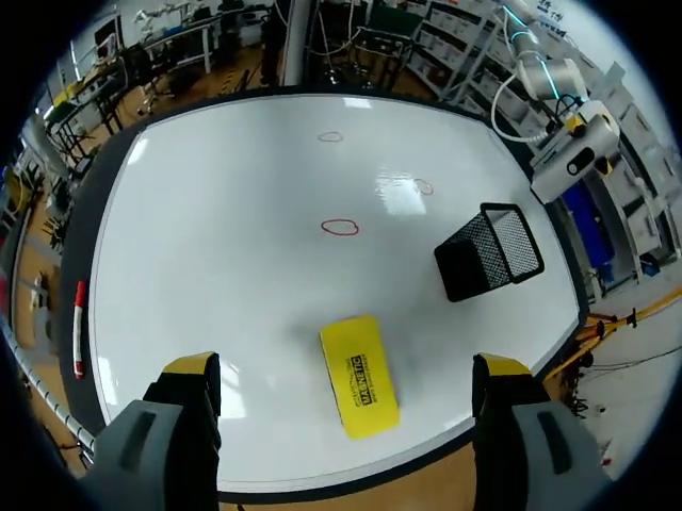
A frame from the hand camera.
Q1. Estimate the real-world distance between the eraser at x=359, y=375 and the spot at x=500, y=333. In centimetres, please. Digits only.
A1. 21

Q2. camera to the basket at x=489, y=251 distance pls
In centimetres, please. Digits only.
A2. 17

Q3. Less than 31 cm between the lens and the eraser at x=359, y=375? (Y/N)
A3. Y.

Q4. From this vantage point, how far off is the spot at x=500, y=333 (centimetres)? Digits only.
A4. 24

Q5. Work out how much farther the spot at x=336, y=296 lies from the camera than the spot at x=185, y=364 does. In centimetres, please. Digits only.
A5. 15

